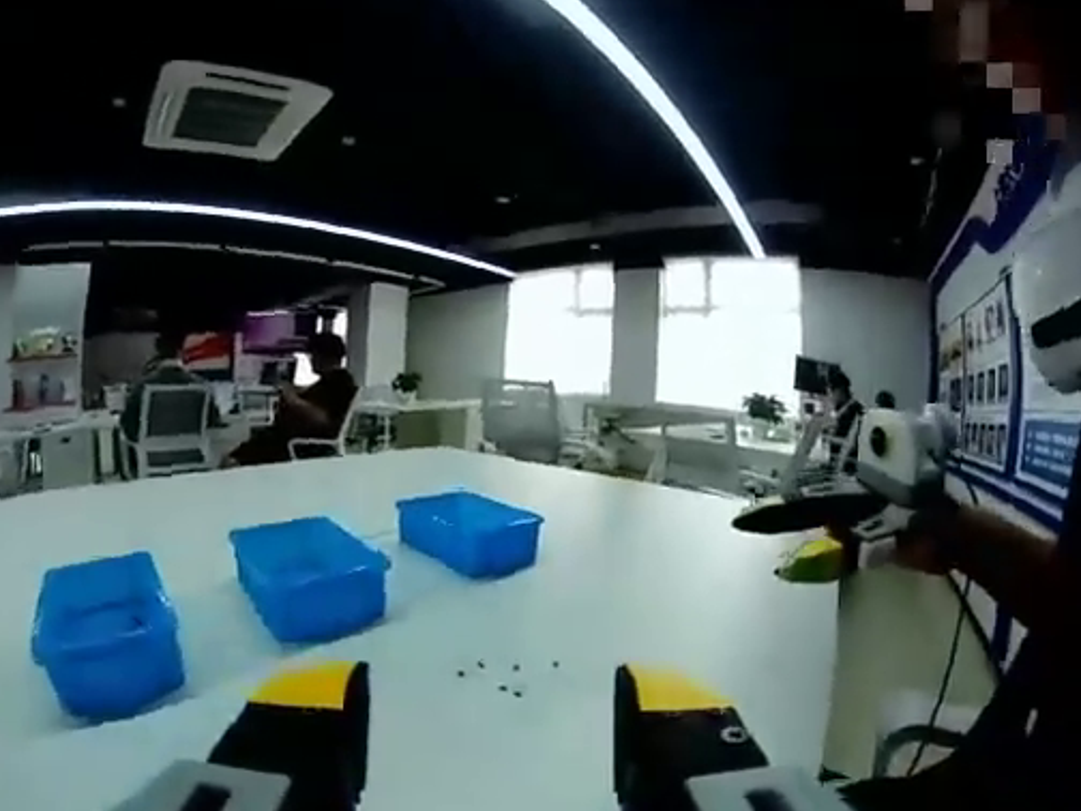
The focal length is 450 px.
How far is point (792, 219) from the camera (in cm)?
274.1
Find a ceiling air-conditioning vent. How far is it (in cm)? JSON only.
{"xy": [247, 125], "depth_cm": 173.1}
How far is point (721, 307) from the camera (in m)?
4.130
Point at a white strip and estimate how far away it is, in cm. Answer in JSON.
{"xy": [653, 97], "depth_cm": 158.0}
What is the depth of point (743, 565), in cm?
51.5
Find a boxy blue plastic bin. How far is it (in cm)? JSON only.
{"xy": [481, 537], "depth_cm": 48.1}
